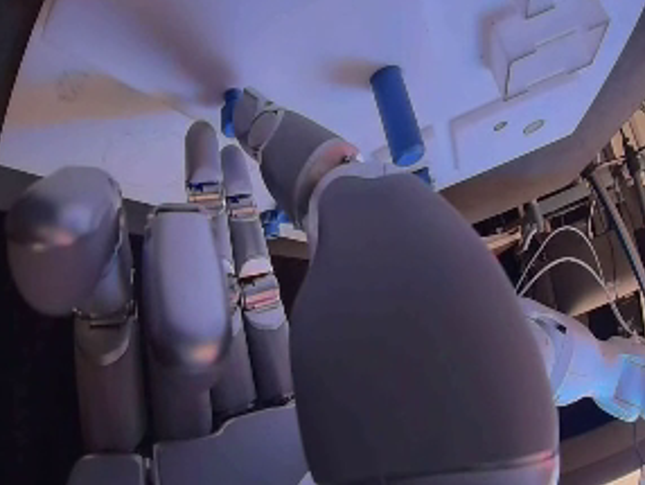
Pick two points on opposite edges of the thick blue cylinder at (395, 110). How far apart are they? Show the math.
Actual span ≈ 4.1 cm
Edge pixels: (384, 69), (410, 162)
Span in pixels = √((410 - 384)² + (162 - 69)²) = 97 px
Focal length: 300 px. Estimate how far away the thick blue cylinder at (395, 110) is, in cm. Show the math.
Depth = focal length × actual span / span in pixels = 300 × 4.1 / 97 = 12.7 cm
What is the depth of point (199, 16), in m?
0.103
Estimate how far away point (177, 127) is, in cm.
15.5
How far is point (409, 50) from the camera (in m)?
0.145
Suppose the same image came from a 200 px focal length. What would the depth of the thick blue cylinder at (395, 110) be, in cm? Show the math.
Depth = focal length × actual span / span in pixels = 200 × 4.1 / 97 = 8.5 cm
